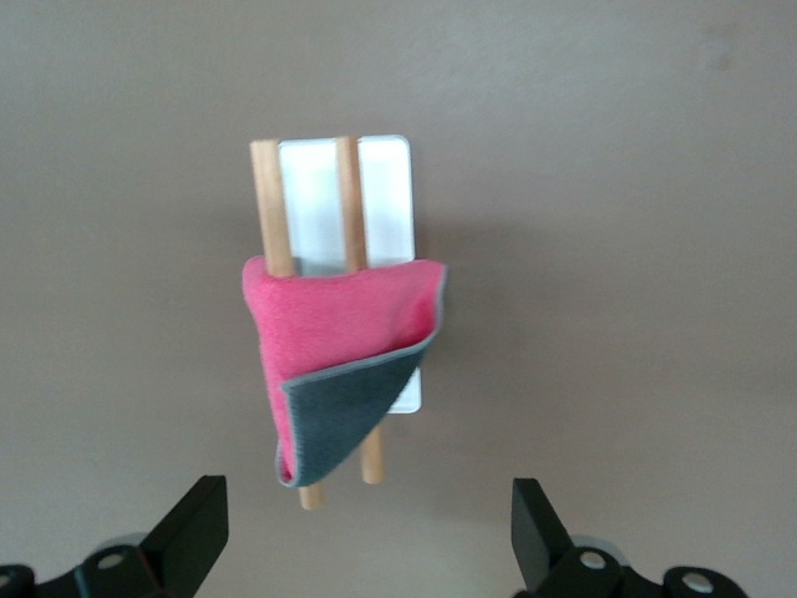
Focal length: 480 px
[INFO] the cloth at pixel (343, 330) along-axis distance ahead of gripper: 13cm
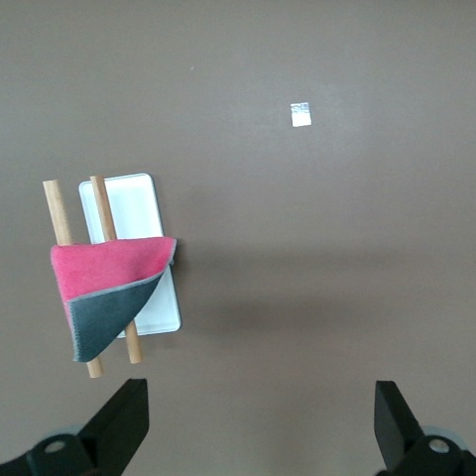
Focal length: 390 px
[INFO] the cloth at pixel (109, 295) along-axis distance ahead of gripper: 29cm
